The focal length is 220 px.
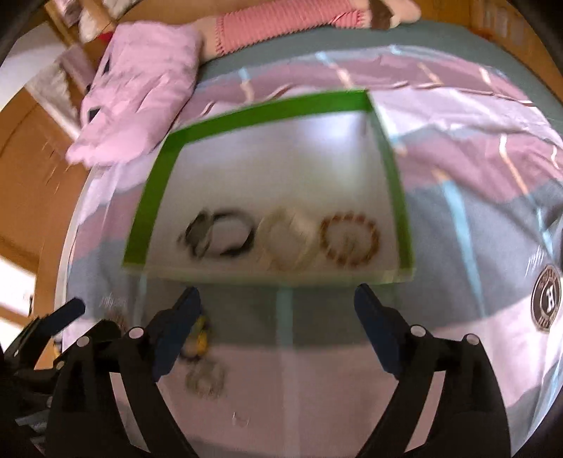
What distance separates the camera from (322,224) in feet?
0.721

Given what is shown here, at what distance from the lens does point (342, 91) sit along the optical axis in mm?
200

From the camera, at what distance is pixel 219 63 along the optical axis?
22.18 inches

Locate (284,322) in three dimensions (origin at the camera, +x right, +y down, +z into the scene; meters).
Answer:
(0.005, 0.088, 0.193)

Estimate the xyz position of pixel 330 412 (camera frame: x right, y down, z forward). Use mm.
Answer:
(48, 169, 142)

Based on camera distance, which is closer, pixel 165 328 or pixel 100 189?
pixel 165 328

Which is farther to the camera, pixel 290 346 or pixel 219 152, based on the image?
pixel 219 152

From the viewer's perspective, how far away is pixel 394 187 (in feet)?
0.505

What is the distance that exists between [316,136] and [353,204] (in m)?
0.108

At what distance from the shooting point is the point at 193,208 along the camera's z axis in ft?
0.934

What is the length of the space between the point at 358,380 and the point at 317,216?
0.170 m

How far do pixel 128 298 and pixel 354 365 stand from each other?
12.29 inches

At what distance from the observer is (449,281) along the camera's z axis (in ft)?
0.512

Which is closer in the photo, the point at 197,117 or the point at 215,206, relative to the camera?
the point at 215,206

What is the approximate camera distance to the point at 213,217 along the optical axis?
262 mm

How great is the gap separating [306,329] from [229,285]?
0.093 meters

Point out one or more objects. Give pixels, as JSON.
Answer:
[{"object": "round printed badge", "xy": [545, 303]}, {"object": "black bracelet", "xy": [225, 236]}]

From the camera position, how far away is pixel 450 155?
197mm
